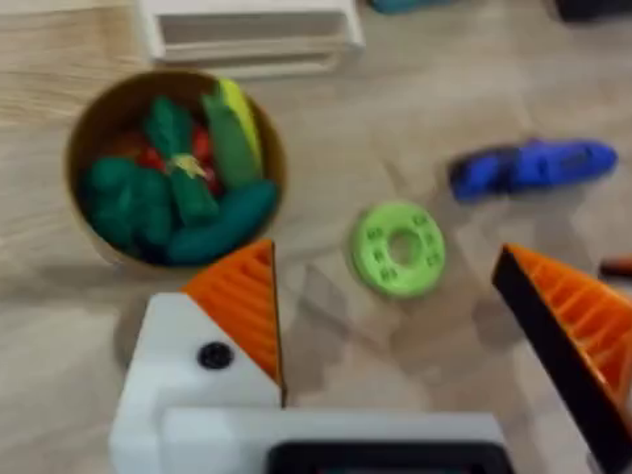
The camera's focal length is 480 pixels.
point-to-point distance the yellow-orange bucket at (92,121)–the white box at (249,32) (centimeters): 16.9
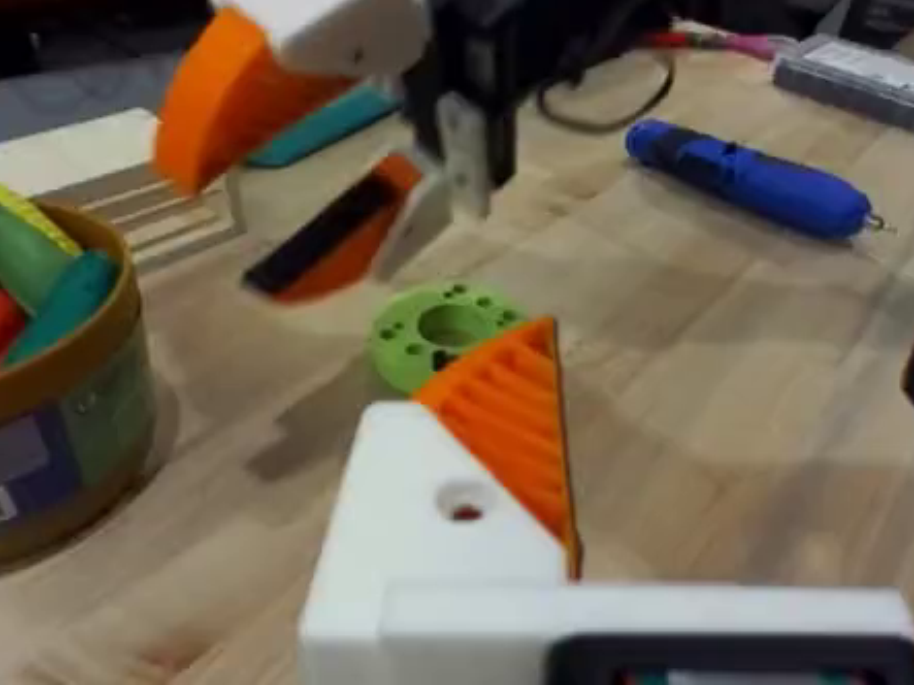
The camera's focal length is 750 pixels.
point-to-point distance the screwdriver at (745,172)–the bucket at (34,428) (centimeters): 47.9
